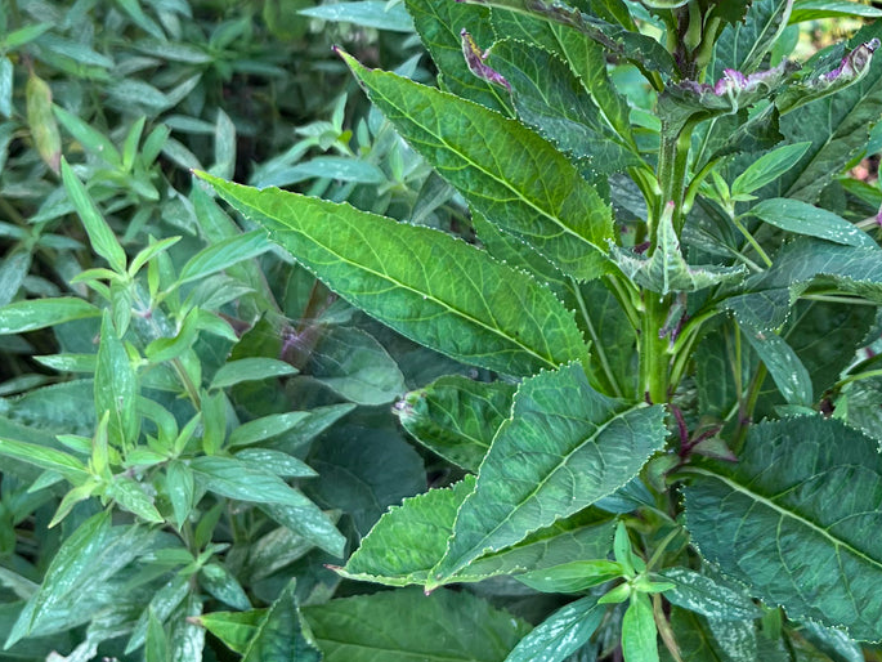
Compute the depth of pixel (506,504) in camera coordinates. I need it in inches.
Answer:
approximately 24.8 inches
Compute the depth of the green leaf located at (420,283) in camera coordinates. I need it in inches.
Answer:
approximately 27.9 inches
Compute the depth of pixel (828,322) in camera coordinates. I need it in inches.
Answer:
approximately 30.4 inches
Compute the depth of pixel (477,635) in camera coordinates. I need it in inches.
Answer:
approximately 32.7 inches
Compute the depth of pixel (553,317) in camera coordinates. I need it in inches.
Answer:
approximately 28.5 inches
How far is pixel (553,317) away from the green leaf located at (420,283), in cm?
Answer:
approximately 5.2 centimeters
